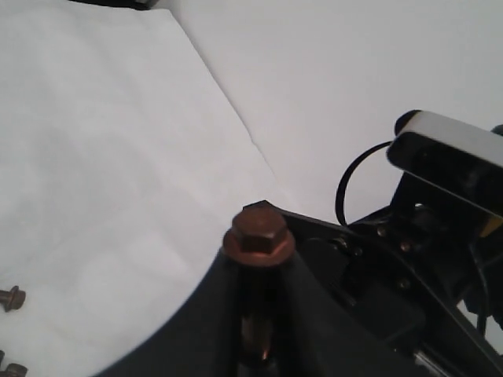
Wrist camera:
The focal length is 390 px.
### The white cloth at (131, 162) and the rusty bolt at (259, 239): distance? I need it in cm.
42 centimetres

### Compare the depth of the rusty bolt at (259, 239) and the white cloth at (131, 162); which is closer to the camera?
The rusty bolt is closer to the camera.

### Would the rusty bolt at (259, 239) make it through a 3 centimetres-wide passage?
yes

